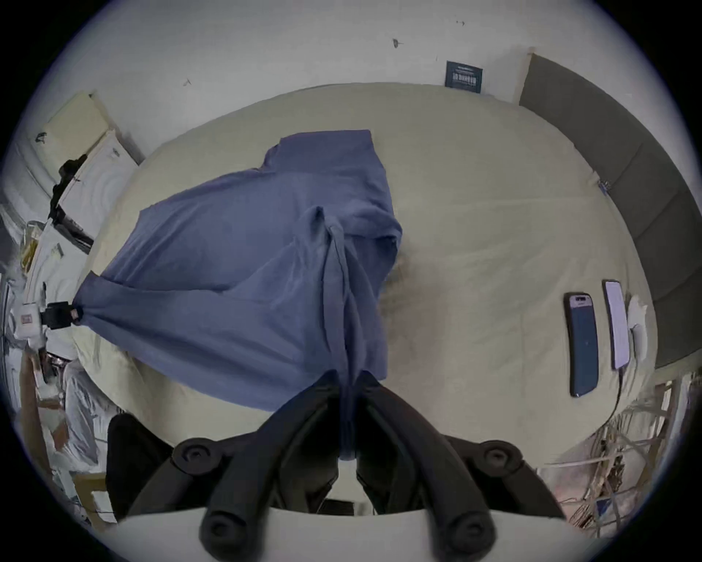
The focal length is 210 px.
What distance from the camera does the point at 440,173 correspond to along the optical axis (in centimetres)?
29.3

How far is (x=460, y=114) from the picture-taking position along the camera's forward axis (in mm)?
396

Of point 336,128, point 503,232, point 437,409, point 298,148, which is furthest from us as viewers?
point 336,128

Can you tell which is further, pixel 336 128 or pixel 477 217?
pixel 336 128

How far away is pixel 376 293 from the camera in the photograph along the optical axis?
22.8 cm

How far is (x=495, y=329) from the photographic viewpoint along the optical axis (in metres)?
0.20

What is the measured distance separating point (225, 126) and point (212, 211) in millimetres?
564

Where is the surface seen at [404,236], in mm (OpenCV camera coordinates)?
(68, -57, 254)

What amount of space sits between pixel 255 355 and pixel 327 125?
48.8 cm

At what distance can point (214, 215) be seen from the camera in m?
0.29

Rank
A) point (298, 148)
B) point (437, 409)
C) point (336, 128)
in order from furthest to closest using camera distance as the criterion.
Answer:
point (336, 128)
point (298, 148)
point (437, 409)

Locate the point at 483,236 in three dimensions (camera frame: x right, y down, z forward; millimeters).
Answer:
(180, -61, 243)

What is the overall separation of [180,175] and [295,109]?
0.40 metres

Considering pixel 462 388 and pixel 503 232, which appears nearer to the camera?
pixel 462 388

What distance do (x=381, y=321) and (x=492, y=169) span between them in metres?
0.34

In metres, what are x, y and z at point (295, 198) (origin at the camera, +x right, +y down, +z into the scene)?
(-0.081, -0.121, 0.282)

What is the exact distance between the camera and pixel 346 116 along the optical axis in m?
0.41

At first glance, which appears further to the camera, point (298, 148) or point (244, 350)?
point (298, 148)

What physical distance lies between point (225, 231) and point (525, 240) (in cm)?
45.4

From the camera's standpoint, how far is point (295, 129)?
16.00 inches

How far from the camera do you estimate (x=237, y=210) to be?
28.9 cm

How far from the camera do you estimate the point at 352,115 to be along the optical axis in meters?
0.41

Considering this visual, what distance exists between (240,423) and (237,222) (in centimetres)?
27.8
